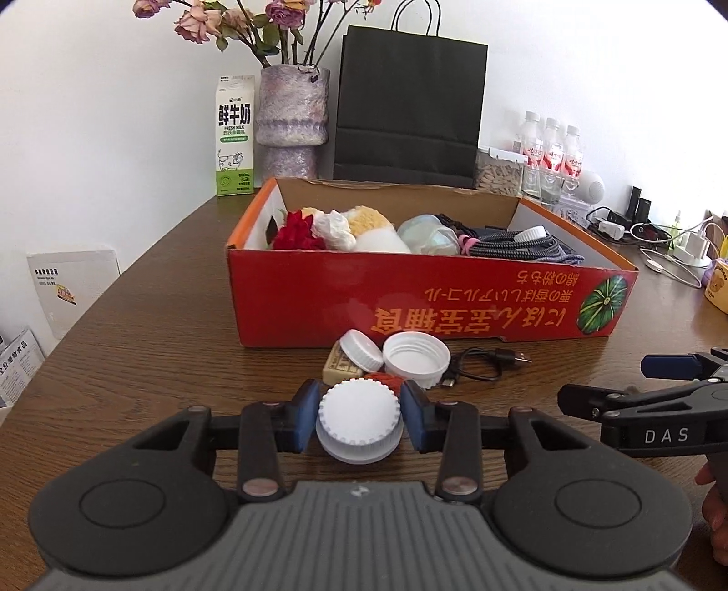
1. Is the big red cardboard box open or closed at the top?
The box is open at the top, with things visible inside it.
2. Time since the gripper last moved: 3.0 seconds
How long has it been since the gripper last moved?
3.0 seconds
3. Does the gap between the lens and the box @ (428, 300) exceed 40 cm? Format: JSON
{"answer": false}
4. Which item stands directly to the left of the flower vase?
A green and white milk carton
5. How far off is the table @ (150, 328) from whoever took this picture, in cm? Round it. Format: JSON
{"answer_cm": 23}
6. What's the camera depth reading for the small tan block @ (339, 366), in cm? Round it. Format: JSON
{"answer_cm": 19}
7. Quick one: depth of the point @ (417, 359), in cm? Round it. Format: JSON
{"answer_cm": 20}
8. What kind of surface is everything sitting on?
The things are on a brown tabletop with a wood-grain look.
